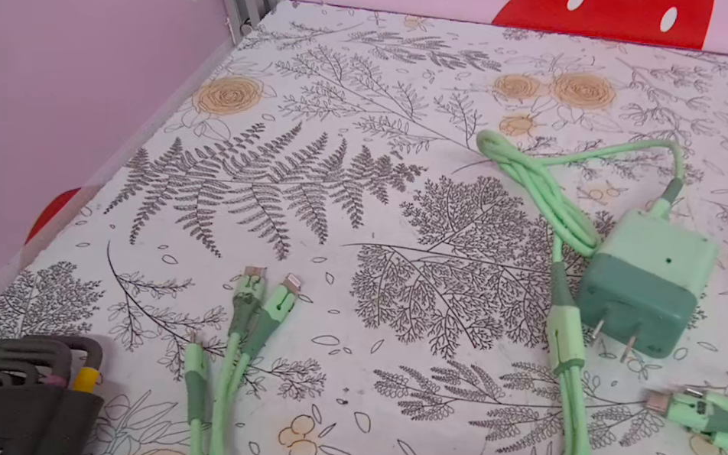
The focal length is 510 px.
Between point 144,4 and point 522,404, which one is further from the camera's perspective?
point 144,4

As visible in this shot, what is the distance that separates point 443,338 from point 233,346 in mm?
79

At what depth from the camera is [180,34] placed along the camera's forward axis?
1.354 ft

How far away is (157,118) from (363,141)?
0.538 ft

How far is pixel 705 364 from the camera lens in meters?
0.17

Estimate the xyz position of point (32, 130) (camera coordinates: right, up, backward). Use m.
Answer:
(-0.171, 0.043, -0.324)

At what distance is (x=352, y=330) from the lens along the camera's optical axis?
209 millimetres

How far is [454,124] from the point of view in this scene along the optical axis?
11.89 inches

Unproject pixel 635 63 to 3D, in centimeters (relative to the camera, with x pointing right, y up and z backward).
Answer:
(17.5, 9.7, -32.7)

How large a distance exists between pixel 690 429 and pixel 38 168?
0.35 m

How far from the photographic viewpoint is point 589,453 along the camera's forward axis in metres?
0.15

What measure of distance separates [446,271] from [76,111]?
24.3 cm

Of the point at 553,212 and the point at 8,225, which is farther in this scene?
the point at 8,225

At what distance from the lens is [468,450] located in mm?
165

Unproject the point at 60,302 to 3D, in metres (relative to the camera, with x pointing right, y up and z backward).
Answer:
(-0.127, -0.033, -0.244)

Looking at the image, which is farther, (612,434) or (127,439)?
(127,439)

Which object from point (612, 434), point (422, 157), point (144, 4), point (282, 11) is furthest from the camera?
point (282, 11)

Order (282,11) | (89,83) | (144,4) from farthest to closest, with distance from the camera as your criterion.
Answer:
(282,11) → (144,4) → (89,83)

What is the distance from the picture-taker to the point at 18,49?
12.52 inches

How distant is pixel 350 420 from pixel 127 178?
0.18 meters

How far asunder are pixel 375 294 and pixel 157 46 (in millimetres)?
257

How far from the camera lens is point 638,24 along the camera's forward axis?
1.199 feet

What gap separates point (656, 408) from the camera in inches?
6.33
